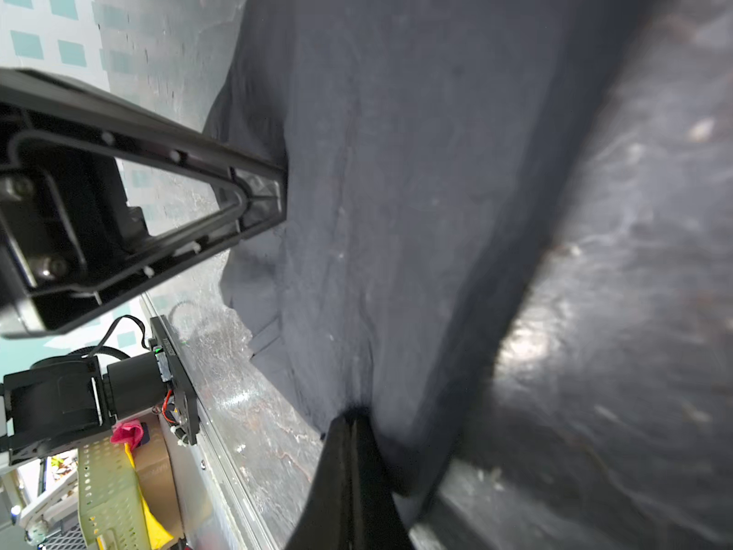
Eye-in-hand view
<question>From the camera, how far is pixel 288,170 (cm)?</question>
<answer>9.8</answer>
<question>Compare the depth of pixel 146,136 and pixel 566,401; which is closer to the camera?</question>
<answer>pixel 566,401</answer>
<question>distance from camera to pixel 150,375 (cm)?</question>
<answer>35.0</answer>
